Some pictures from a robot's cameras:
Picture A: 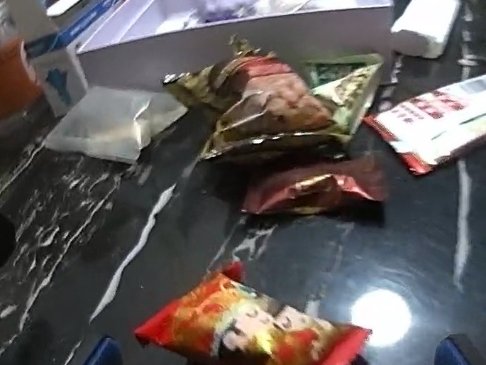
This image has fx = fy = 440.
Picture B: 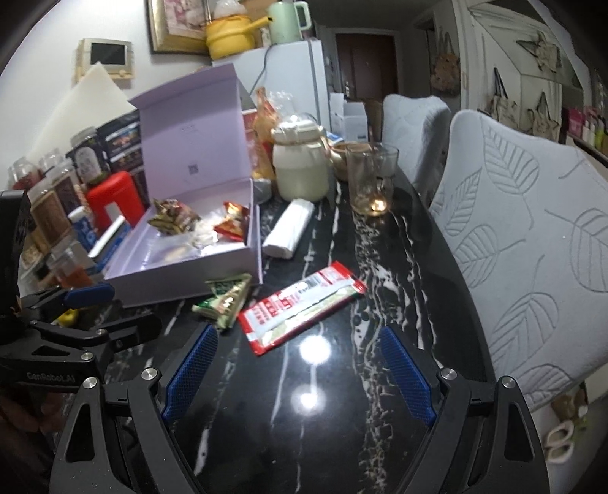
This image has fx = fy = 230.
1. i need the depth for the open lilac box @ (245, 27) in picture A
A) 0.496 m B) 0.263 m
B
